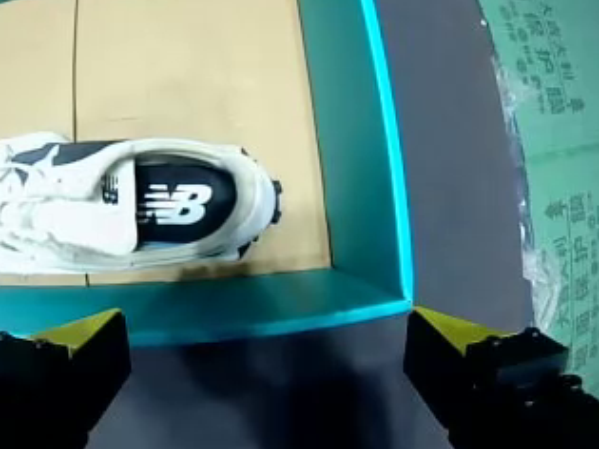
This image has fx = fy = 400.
**Question:** What's the 3D distance the spot at pixel <438, 183> to the box seen at <369, 115>, in cm?
**Answer:** About 17.4 cm.

**Question:** What's the distance from my viewpoint to the spot at pixel <438, 183>, in cm?
**Answer:** 37.7 cm from the camera.

**Question:** By how much does the camera's distance to the spot at pixel <464, 200> exceed its distance to the box seen at <369, 115>, in cm?
**Answer:** Looks like 15.2 cm.

**Question:** Can you tell how far the spot at pixel <288, 25> is from the camera, in cm?
**Answer:** It's about 33.5 cm away.

**Question:** Please compare the spot at pixel <280, 141> and the spot at pixel <497, 225> and say which is nearer to the camera.
**Answer:** Going with the spot at pixel <280, 141>.

